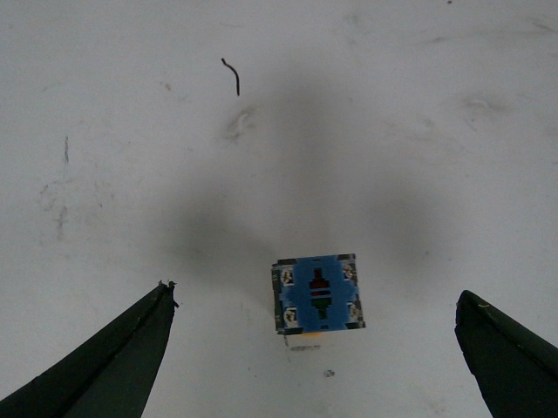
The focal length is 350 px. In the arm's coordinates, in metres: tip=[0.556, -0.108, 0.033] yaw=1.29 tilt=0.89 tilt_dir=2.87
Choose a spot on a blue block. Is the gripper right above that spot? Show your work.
Blue block: pixel (318, 293)
Going straight down, the gripper lands at: (301, 301)
Offset right in the image ≈ 0.006 m
Offset up in the image ≈ 0.003 m
Image right, in the arm's axes = (cos(yaw), sin(yaw)) = (cos(1.29), sin(1.29)) = (0.277, 0.961)
Image up, in the arm's axes = (-sin(yaw), cos(yaw)) = (-0.961, 0.277)
Move = offset right × image right + offset up × image up = 0.006 × (0.277, 0.961) + 0.003 × (-0.961, 0.277) = (-0.001, 0.007) m
Goal = tip + move = (0.556, -0.108) + (-0.001, 0.007) = (0.555, -0.101) m
Distance to move = √((-0.001)² + 0.007²) = 0.007 m
Lined up (within 0.02 m)? 0.007 < 0.02, so yes
